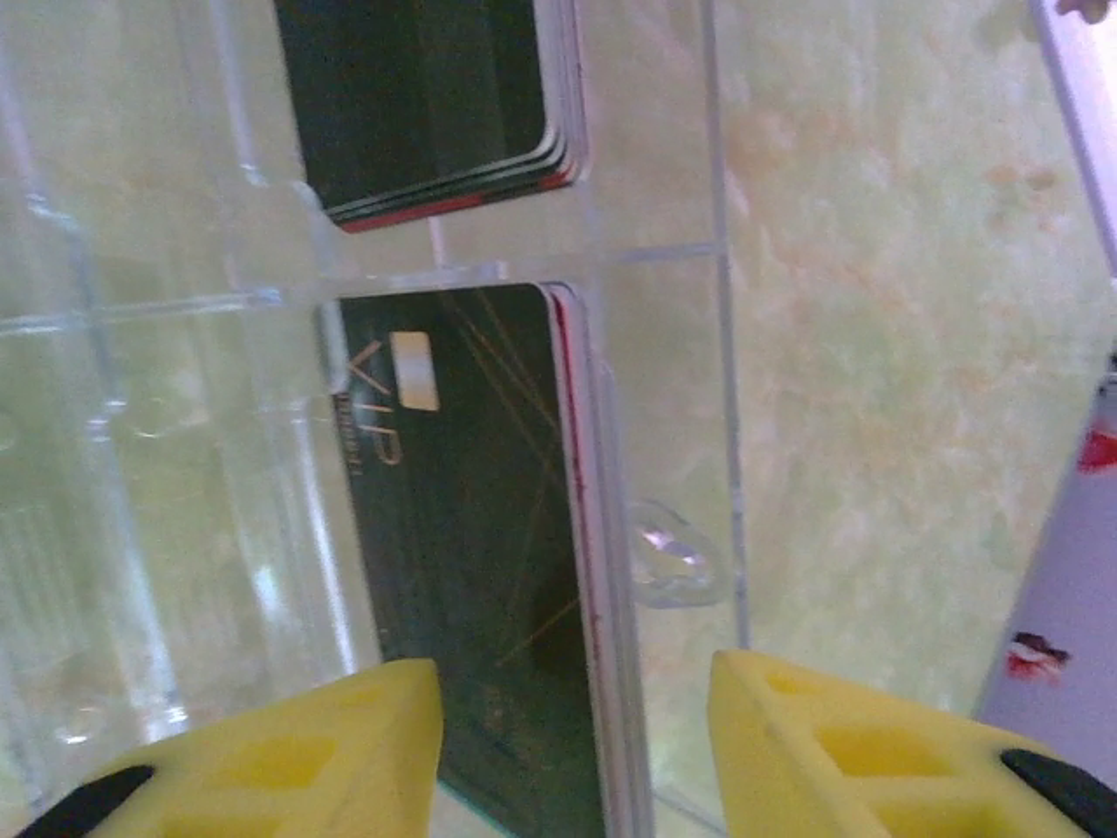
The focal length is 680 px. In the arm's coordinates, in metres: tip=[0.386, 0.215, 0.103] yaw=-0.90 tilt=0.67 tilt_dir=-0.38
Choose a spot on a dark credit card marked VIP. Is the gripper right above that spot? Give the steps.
Dark credit card marked VIP: at (472, 524)
Going straight down, the gripper lands at: (576, 686)
Offset right in the picture ≈ -0.011 m
Offset up in the picture ≈ 0.024 m
Picture right, in the arm's axes = (cos(yaw), sin(yaw)) = (cos(-0.90), sin(-0.90)) = (0.622, -0.783)
Picture up, in the arm's axes = (-sin(yaw), cos(yaw)) = (0.783, 0.622)
Move = offset right · picture right + offset up · picture up = -0.011 · (0.622, -0.783) + 0.024 · (0.783, 0.622) = (0.012, 0.024) m
Goal = tip + move = (0.386, 0.215) + (0.012, 0.024) = (0.398, 0.239) m
Distance to move = √(0.012² + 0.024²) = 0.027 m
Lined up (within 0.02 m)? 0.027 ≥ 0.02, so no
